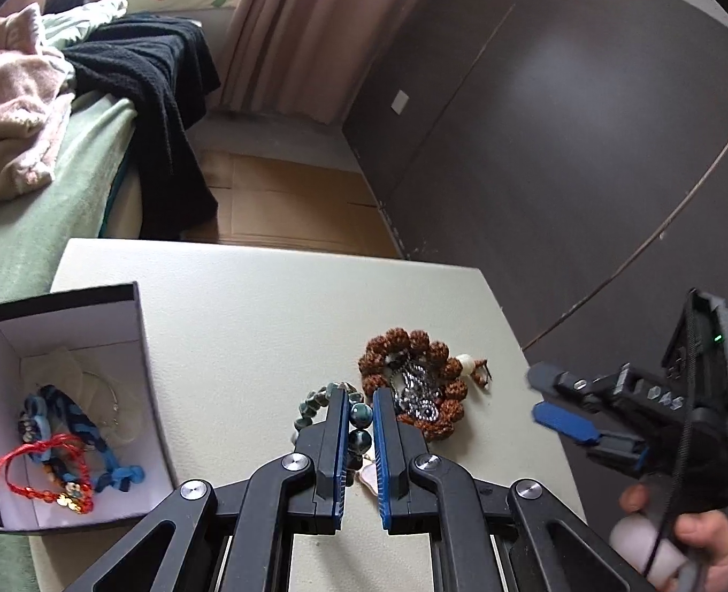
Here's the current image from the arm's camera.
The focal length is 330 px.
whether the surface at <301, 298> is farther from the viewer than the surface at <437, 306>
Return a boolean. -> false
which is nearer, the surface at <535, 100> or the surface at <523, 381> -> the surface at <523, 381>
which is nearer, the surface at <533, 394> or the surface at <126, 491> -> the surface at <126, 491>
